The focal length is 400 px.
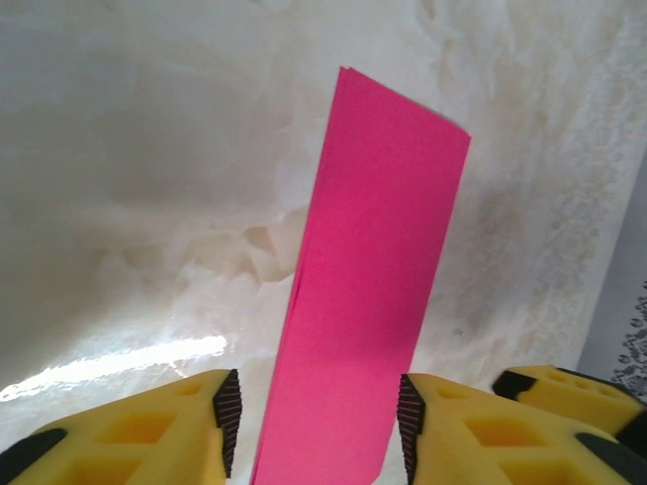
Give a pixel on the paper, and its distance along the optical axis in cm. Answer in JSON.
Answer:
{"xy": [369, 284], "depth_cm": 17.8}

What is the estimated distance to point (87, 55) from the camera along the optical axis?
0.086 metres

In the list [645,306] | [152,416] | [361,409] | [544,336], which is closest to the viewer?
[152,416]

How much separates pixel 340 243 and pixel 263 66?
7.1cm

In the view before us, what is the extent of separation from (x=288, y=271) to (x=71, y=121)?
0.080 meters

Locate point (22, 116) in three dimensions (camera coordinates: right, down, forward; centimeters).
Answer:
(-6.1, -2.7, 8.1)

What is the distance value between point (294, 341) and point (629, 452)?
0.110 meters

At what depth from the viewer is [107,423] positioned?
0.067m

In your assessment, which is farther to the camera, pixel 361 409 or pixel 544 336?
pixel 544 336

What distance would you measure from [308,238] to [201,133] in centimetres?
5.5

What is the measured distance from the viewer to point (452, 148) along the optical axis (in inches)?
7.73

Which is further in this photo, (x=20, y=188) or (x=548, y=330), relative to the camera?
(x=548, y=330)

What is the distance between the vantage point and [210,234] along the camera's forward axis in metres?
0.118

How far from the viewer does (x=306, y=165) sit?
13.6 cm

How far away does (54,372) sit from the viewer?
9.8 cm

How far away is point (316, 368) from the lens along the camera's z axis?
0.551 ft

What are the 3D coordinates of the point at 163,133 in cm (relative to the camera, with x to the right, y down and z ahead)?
(-3.9, -2.9, 10.1)

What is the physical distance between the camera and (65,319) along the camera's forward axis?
0.097 metres
